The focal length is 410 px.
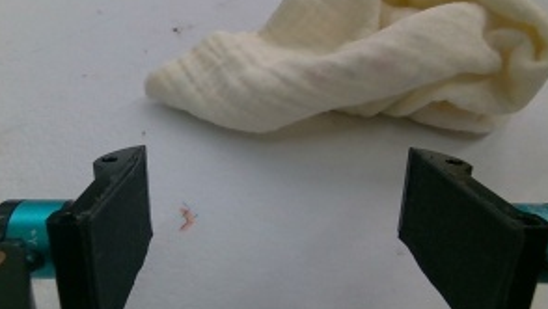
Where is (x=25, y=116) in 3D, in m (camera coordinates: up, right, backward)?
(0.020, -0.128, -0.197)

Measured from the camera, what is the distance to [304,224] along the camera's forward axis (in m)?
0.17

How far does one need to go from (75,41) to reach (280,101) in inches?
5.59

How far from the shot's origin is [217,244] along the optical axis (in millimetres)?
162

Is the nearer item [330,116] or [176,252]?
[176,252]

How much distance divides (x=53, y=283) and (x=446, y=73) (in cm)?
18.3

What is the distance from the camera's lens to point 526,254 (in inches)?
2.82

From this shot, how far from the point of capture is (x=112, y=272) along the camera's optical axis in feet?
0.25

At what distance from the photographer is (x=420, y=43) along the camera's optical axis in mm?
181

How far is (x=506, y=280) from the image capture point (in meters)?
0.07

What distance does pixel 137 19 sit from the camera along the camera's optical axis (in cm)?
25.8

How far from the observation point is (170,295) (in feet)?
0.48

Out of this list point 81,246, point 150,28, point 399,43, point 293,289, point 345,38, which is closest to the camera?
point 81,246

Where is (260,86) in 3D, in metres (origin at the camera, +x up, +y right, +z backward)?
(0.031, -0.007, -0.187)

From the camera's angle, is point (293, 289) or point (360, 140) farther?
point (360, 140)

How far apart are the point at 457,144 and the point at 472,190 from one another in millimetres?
135

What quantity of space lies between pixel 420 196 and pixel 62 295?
8.0 cm

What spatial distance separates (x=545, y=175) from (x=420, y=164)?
0.446 ft

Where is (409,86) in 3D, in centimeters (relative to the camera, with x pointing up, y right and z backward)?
(3.0, 6.0, -18.7)

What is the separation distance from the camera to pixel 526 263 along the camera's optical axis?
7.2 cm

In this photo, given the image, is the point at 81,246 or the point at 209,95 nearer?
the point at 81,246

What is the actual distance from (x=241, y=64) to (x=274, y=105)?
2.6cm

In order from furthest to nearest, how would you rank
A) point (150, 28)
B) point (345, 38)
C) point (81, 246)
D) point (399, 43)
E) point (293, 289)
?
point (150, 28)
point (345, 38)
point (399, 43)
point (293, 289)
point (81, 246)
